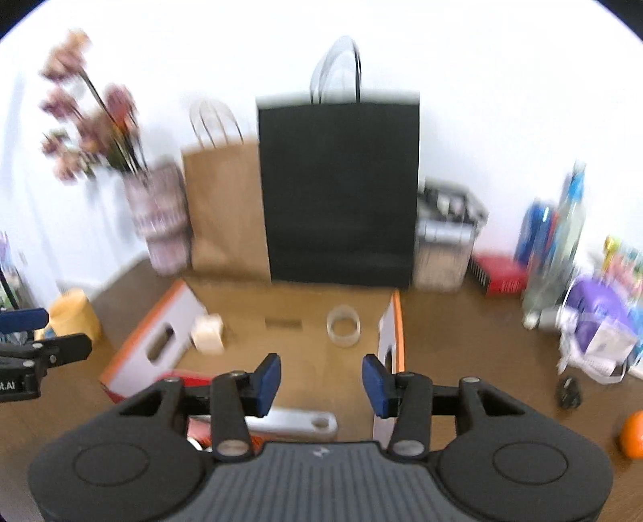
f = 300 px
Q: What's the depth to the point at (x=539, y=88)? No need to be exact.
A: About 13 inches.
Q: What's the depth to the point at (x=202, y=147)? No need to be exact.
A: About 20 inches.
Q: What's the depth to the point at (x=95, y=174)? No need to be exact.
A: About 25 inches.
